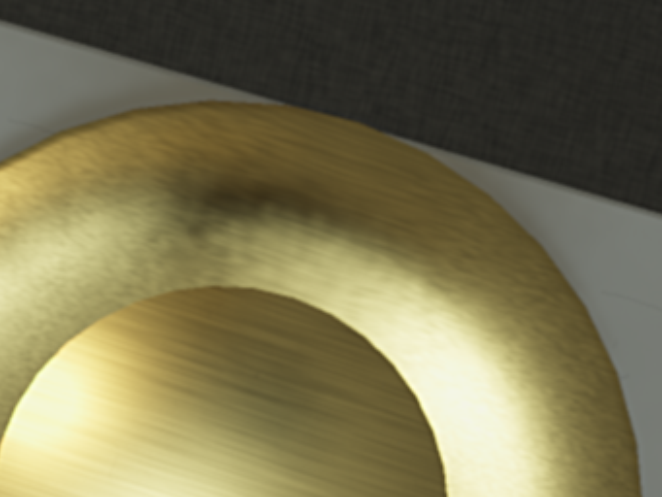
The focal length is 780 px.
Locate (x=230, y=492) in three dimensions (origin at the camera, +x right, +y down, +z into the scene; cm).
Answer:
(-3.1, 7.4, 23.0)

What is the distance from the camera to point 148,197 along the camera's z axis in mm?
222

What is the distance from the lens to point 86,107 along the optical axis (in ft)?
0.765

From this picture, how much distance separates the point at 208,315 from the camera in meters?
0.232

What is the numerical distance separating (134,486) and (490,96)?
96.8 centimetres

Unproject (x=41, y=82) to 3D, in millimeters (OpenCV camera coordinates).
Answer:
(-88, -51, 231)

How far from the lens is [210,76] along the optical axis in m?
1.053

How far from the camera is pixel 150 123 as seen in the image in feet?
0.715

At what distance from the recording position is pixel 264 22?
1.069 metres

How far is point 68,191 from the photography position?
0.216m

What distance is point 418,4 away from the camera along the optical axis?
1.104 metres
